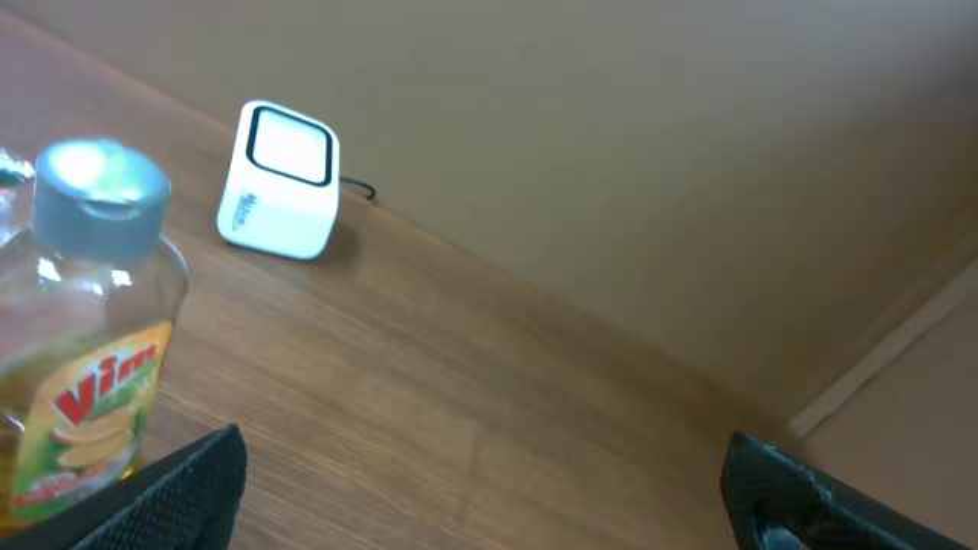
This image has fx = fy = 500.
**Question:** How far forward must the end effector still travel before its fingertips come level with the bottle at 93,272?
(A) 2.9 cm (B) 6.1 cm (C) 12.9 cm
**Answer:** B

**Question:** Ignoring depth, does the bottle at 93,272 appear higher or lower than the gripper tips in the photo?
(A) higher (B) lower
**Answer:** A

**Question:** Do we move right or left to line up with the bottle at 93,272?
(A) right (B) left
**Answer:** B

